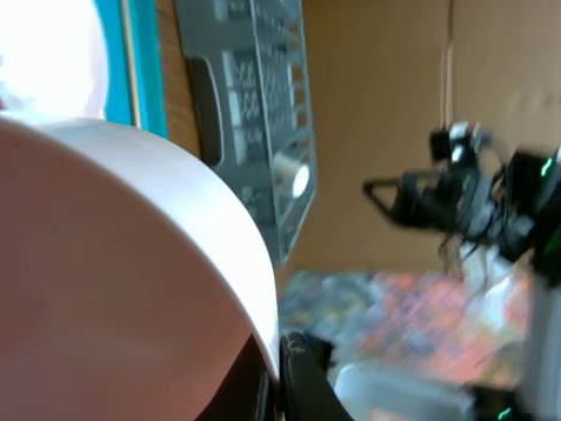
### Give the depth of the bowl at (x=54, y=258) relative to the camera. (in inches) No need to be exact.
roughly 5 in

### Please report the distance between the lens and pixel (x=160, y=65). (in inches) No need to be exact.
roughly 16 in

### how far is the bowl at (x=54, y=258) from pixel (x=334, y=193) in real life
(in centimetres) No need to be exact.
roughly 96 cm

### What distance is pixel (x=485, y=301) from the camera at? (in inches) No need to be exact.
roughly 42 in

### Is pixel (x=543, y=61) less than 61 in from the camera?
yes

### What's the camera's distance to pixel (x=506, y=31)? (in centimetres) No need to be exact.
roughly 94 cm

